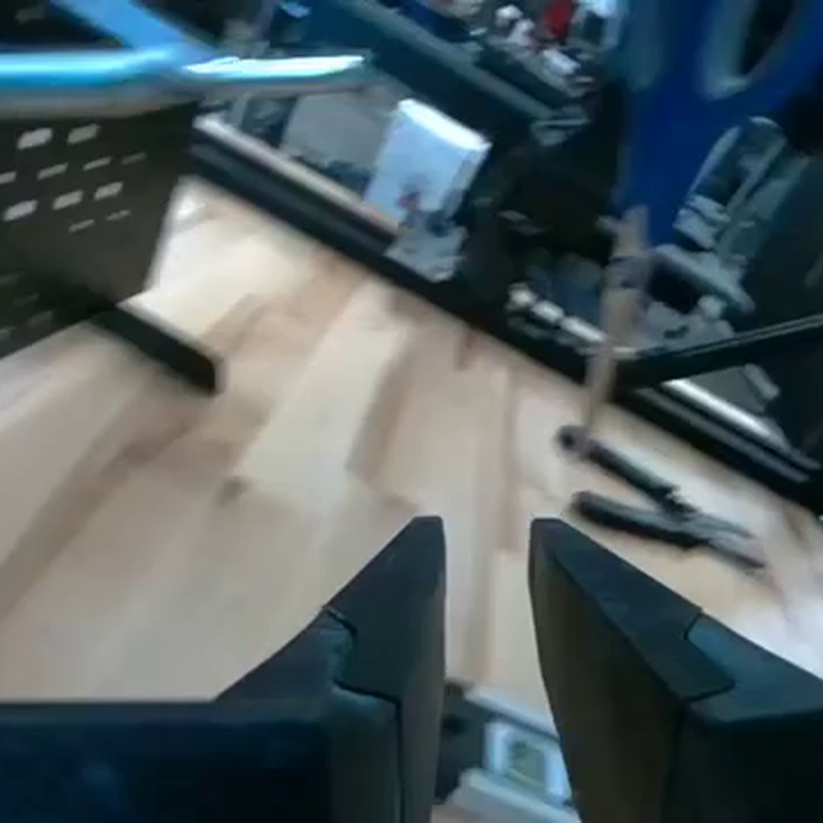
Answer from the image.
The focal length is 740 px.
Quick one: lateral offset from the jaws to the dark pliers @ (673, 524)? right by 15.2 cm
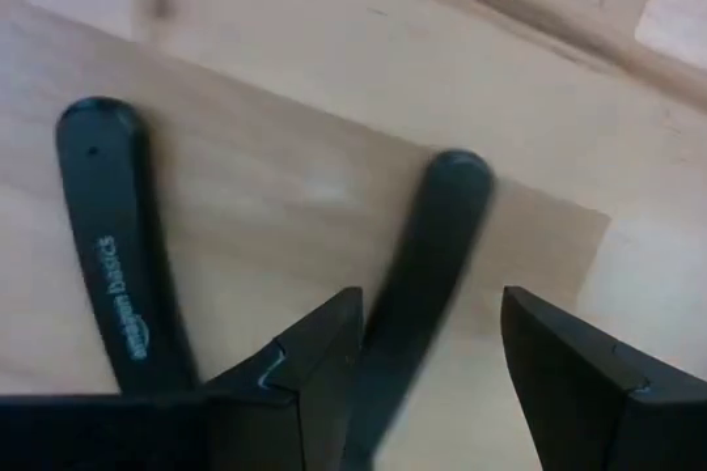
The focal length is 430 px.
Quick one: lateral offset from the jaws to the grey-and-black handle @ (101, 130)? left by 8.1 cm
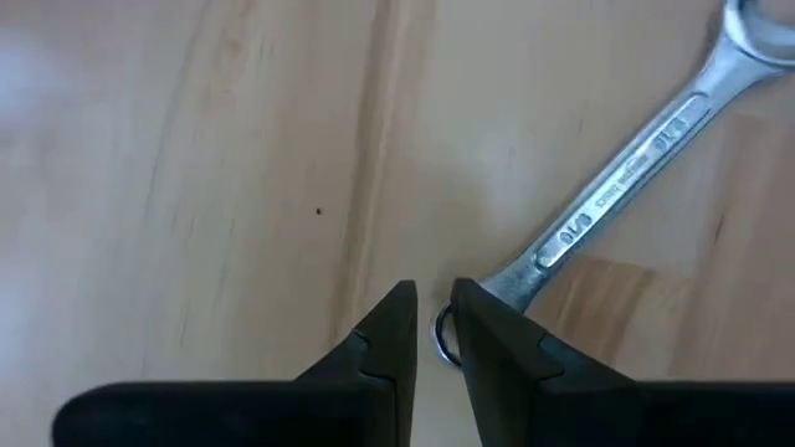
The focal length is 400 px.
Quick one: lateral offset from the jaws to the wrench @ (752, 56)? right by 8.3 cm
